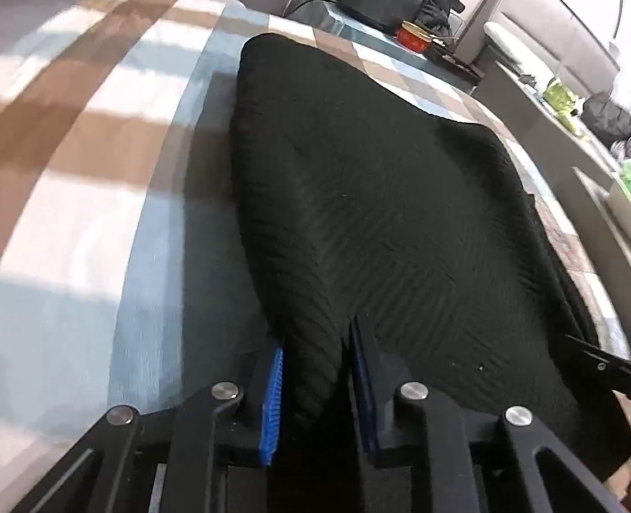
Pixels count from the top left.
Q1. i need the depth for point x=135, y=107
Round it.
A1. 22 cm.

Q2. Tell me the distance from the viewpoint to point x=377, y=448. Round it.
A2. 7 cm.

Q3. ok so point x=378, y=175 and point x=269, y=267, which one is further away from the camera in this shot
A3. Point x=378, y=175.

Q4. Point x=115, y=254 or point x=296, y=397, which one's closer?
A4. Point x=296, y=397.

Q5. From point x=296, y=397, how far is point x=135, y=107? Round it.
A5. 23 cm.

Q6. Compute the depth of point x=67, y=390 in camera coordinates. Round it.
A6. 11 cm.

